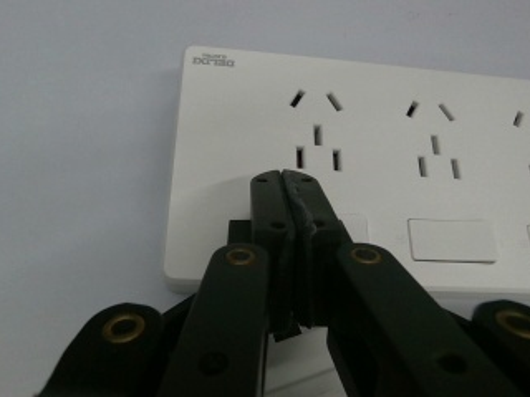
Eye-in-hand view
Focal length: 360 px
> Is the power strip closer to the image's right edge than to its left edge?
Yes
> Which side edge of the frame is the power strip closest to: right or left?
Right
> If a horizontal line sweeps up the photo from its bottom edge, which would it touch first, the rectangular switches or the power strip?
The rectangular switches
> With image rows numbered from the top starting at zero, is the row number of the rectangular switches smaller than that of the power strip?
No
